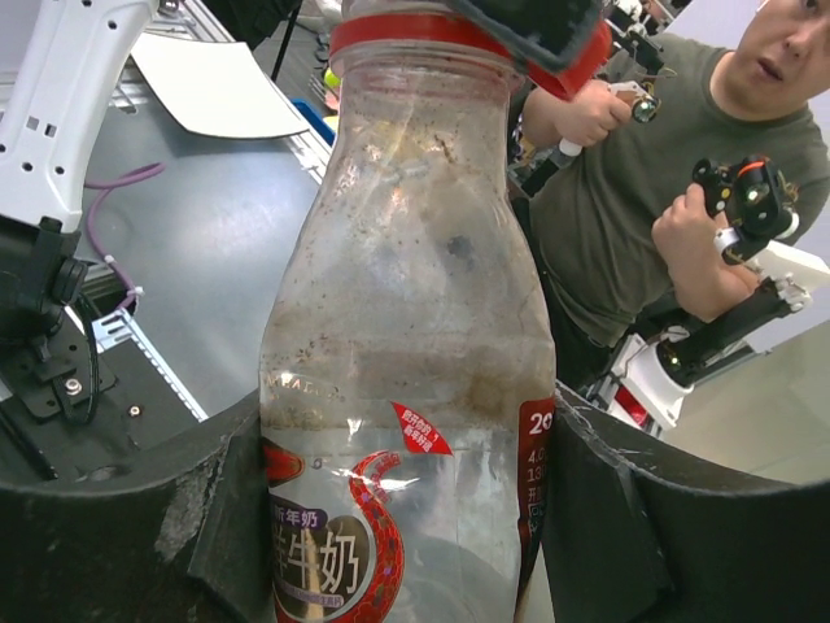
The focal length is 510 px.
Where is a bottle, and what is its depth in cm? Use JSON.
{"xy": [407, 373], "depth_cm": 10.0}
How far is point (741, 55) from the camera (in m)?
0.698
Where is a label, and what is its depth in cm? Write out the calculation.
Pixel: (537, 412)
Opposite edges: (526, 589), (537, 401)
Size in pixels = √((537 − 526)² + (589 − 401)²) = 188 px
Physical size ≈ 4.1 cm
Depth = focal length × physical size / size in pixels = 510 × 4.1 / 188 = 11.1 cm
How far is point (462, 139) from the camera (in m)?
0.104
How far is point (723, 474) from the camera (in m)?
0.070
